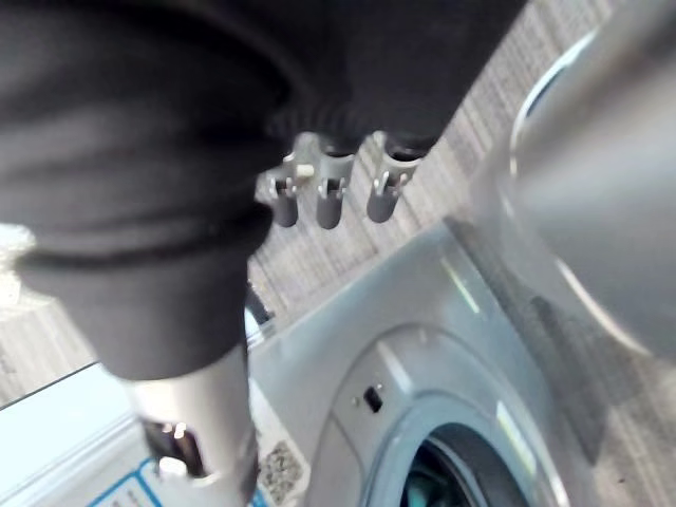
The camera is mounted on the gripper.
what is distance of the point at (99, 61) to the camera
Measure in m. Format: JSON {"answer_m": 0.036}
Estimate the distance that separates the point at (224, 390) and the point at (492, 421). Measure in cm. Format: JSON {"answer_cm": 39.6}
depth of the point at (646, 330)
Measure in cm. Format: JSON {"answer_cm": 17.1}
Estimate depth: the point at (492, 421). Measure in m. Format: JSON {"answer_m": 0.368}
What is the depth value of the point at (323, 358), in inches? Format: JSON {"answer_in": 10.1}
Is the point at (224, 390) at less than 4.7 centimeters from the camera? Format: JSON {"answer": false}
